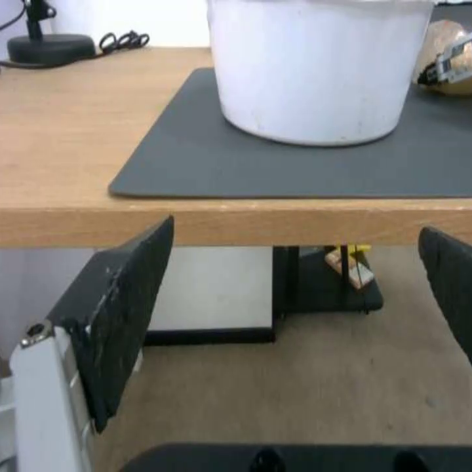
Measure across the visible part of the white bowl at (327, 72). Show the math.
Actual size ≈ 18.8 cm
Opposite edges: (216, 72), (412, 72)
Size in pixels = 412 − 216 = 196 px
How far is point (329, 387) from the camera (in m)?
1.057
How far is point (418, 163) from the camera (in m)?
0.292
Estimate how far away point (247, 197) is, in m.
0.245
